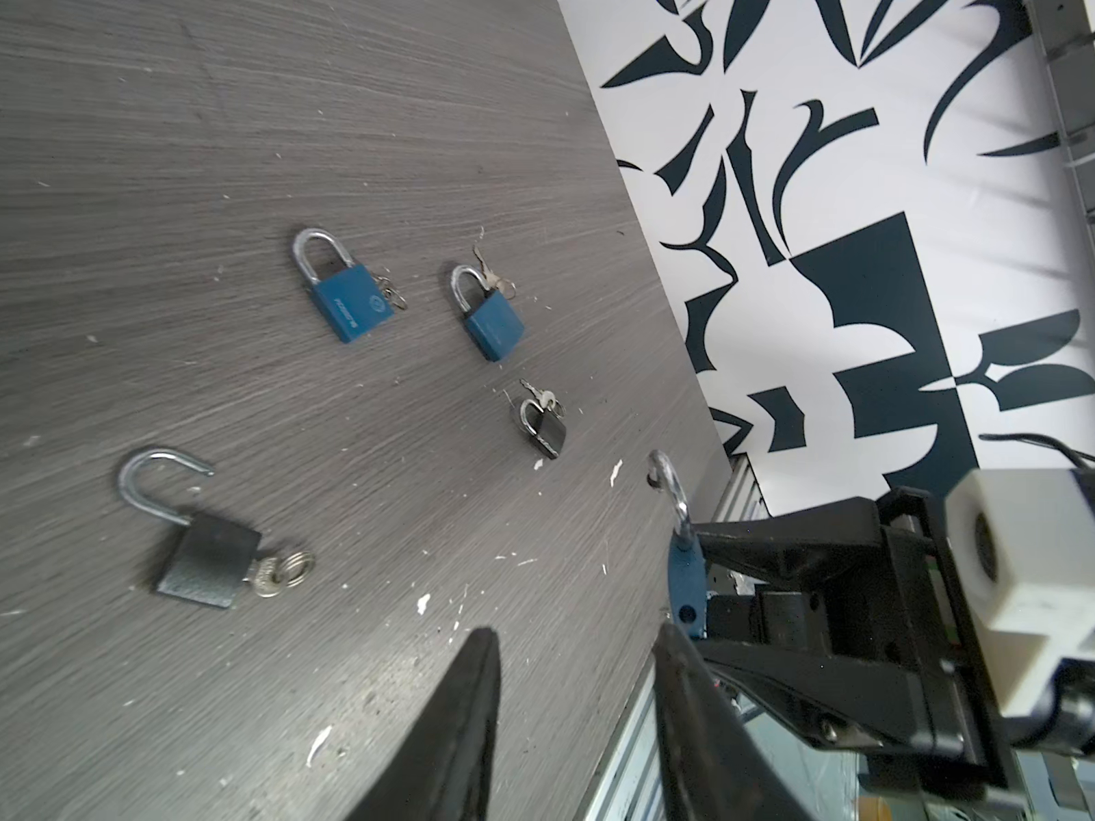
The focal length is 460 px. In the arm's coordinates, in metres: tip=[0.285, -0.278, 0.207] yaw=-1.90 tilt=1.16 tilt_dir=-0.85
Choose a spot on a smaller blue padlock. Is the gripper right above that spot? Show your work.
Smaller blue padlock: pixel (494, 323)
Going straight down, the gripper lands at: (246, 645)
Error right in the picture ≈ 0.108 m
Error up in the picture ≈ 0.208 m
Picture right, in the arm's axes = (cos(yaw), sin(yaw)) = (cos(-1.90), sin(-1.90)) = (-0.323, -0.946)
Picture up, in the arm's axes = (-sin(yaw), cos(yaw)) = (0.946, -0.323)
Move = error right × picture right + error up × picture up = 0.108 × (-0.323, -0.946) + 0.208 × (0.946, -0.323) = (0.162, -0.169) m
New position = tip + move = (0.285, -0.278) + (0.162, -0.169) = (0.447, -0.447) m
Length of the move = √(0.162² + (-0.169)²) = 0.234 m
Lined up (within 0.02 m)? 0.234 ≥ 0.02, so no
